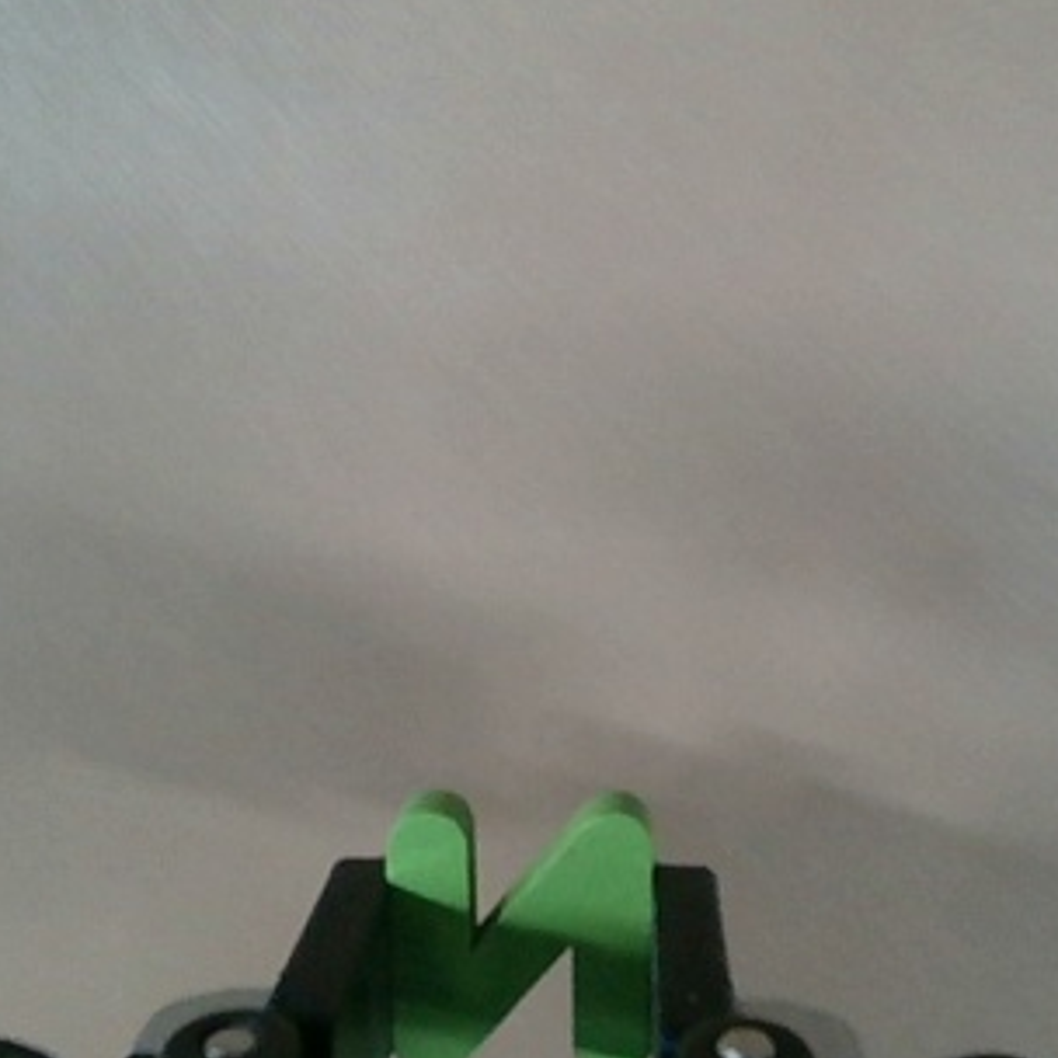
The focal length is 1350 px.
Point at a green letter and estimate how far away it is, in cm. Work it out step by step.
Location: (516, 937)
Endpoints: (395, 932), (656, 932)
Size in pixels = 656 - 395 = 261 px
True size ≈ 2.9 cm
Depth = focal length × true size / size in pixels = 1350 × 2.9 / 261 = 15.0 cm
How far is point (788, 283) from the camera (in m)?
0.192
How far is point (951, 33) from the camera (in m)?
0.187
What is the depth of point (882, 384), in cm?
19.3
